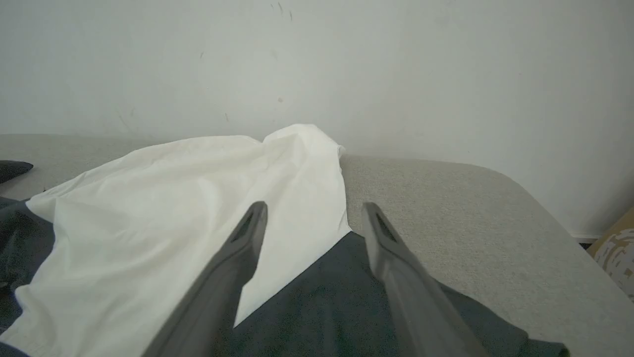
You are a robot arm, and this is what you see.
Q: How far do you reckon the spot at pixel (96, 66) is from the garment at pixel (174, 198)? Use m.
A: It comes to 0.45 m.
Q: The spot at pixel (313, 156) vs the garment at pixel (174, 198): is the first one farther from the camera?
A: Yes
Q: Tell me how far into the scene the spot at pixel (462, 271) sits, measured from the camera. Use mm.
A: 232 mm from the camera.
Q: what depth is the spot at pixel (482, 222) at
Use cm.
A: It's 30 cm away.
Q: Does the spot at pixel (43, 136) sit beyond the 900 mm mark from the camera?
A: No
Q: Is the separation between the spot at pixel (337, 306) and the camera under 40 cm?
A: Yes
